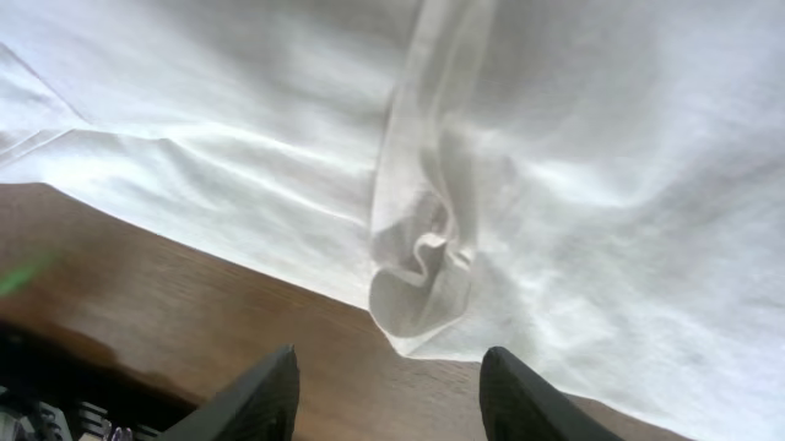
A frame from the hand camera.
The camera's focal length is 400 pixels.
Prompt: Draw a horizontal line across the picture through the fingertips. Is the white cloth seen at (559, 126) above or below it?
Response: In the picture, the white cloth seen at (559, 126) is above the fingertips.

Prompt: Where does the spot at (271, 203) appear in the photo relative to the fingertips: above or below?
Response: In the photo, the spot at (271, 203) is above the fingertips.

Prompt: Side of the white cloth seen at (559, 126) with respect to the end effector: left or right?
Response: Right, as far as I can tell.

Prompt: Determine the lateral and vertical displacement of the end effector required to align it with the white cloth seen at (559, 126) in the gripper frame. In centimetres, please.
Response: It's 5 centimetres right and 5 centimetres up in the gripper's frame.

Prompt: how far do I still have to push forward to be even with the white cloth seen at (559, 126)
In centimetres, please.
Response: 5 centimetres.

